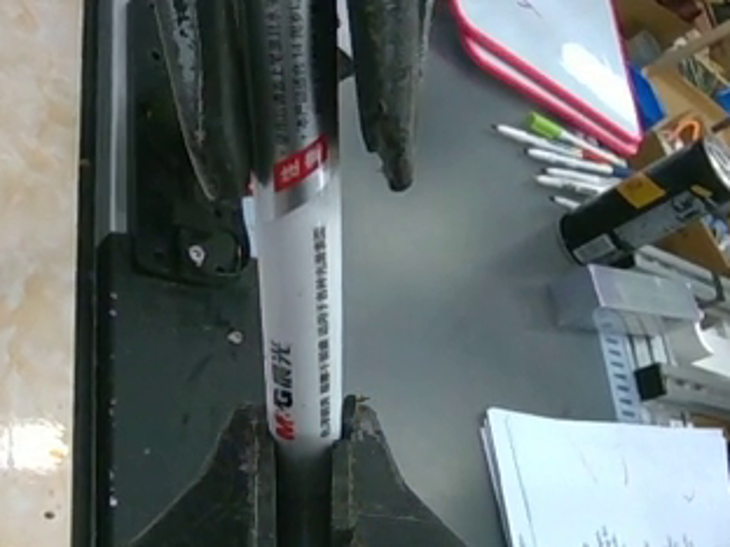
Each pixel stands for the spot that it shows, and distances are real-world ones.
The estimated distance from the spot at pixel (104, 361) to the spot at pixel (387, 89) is 40.5 centimetres.
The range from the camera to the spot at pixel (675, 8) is 322.2 centimetres.
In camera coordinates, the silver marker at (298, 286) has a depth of 10.8 centimetres.
